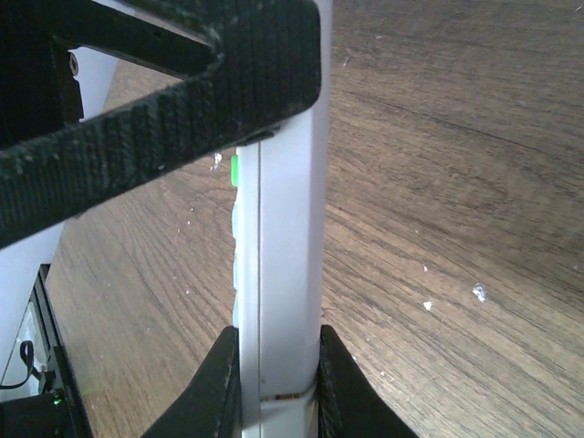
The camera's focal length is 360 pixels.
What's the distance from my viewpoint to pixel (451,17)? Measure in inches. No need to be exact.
7
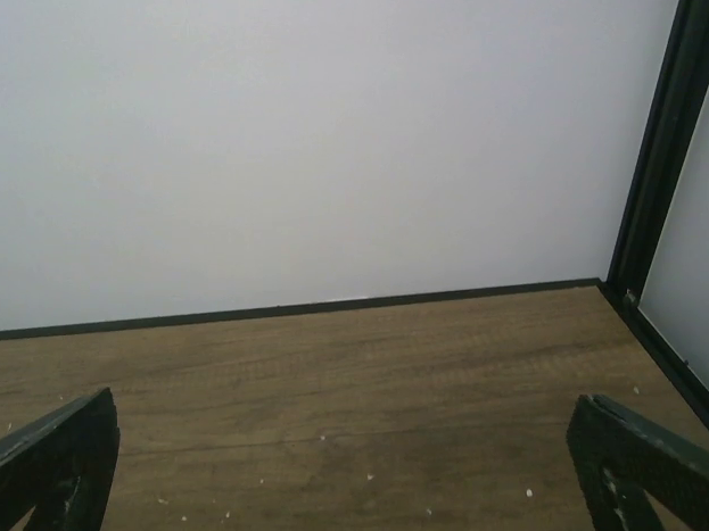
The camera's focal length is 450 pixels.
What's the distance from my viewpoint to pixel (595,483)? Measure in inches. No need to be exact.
3
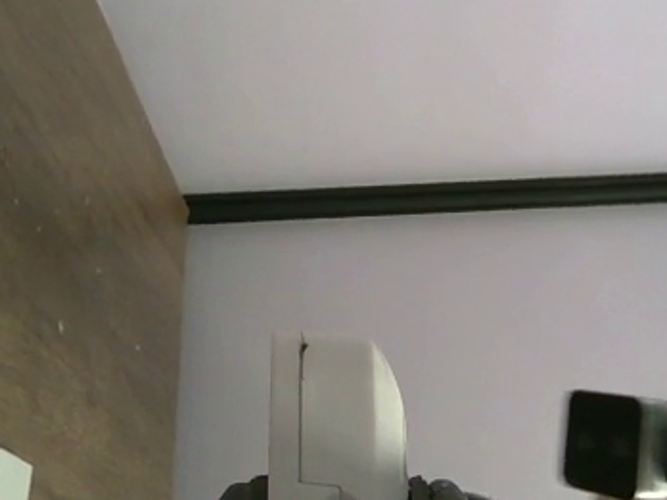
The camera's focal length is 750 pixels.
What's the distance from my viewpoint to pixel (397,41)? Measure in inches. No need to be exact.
28
